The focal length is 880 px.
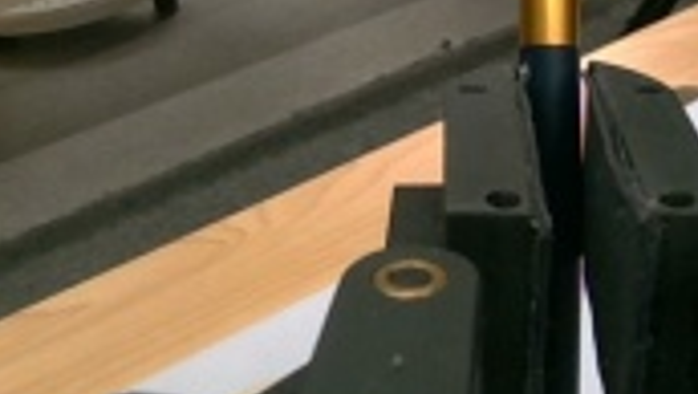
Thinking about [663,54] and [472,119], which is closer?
[472,119]

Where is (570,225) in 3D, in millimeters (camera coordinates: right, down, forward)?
(25, 3, 96)

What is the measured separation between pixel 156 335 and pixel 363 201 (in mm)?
122

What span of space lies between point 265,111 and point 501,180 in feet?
5.06

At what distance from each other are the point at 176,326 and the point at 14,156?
1.31 metres

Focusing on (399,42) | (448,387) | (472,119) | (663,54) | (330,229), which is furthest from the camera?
(399,42)

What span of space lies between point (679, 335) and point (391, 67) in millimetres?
1591

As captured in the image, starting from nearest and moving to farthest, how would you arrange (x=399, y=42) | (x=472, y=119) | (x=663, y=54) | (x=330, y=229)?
(x=472, y=119) → (x=330, y=229) → (x=663, y=54) → (x=399, y=42)

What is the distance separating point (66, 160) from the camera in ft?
5.27

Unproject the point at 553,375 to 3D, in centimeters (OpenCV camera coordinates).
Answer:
(2.2, 1.9, 9.4)

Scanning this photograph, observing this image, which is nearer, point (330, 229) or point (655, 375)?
point (655, 375)

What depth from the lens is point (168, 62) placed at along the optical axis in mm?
1788

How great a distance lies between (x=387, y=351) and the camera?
0.06 m

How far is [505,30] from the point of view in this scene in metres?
1.67

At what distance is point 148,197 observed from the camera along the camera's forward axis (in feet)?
4.89

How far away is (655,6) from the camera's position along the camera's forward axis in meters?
1.46

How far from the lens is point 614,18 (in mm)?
1661

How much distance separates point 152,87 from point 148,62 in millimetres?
94

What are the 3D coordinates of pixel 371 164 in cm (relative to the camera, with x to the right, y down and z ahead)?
(1.4, -1.9, 50.0)

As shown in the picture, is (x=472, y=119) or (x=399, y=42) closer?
(x=472, y=119)

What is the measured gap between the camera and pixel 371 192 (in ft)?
1.58

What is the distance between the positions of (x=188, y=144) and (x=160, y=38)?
0.39 metres

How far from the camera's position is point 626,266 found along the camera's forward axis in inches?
3.11
